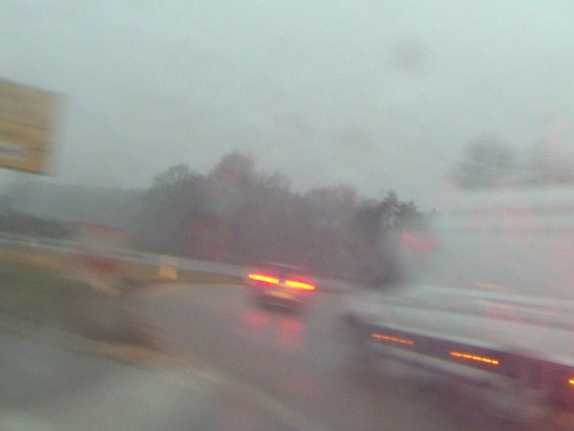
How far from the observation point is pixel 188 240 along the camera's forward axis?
10318 mm

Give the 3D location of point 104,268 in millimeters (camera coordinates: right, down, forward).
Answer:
(-2331, 686, 10172)

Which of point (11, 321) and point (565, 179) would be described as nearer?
point (565, 179)

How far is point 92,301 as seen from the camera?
12136mm

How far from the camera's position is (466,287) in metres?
8.75

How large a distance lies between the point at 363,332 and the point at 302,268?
12405 millimetres

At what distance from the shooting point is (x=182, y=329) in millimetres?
10329

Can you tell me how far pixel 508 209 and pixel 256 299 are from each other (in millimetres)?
15098

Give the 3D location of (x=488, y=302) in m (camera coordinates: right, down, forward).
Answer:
(2.36, 0.98, 8.24)

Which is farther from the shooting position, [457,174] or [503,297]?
[457,174]

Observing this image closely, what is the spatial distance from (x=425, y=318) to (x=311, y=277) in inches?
532

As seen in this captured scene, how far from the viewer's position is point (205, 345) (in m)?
10.9

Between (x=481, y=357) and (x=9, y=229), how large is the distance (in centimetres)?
605

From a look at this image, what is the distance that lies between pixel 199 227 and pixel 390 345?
3076mm

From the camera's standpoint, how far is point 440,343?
912 cm

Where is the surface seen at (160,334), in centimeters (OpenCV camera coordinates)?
(-179, 167, 1107)

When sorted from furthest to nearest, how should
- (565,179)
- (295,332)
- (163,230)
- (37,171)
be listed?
1. (295,332)
2. (37,171)
3. (163,230)
4. (565,179)

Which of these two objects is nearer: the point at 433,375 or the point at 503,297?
the point at 503,297

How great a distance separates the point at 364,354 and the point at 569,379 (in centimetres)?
417

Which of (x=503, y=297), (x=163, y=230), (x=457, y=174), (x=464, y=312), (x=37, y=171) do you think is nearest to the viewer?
(x=503, y=297)

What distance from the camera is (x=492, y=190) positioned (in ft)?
28.1

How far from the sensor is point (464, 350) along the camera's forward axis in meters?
8.32

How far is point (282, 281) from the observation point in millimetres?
22710
